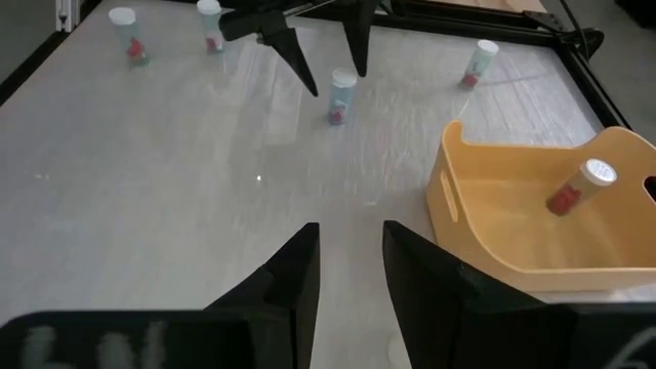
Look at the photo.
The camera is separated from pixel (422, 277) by 0.075 metres.
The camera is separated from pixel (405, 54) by 0.488 metres.
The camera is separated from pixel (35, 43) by 0.423 metres.
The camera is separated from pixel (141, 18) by 0.479 metres.
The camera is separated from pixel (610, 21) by 2.576 metres.
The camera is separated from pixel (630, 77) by 2.120 metres.
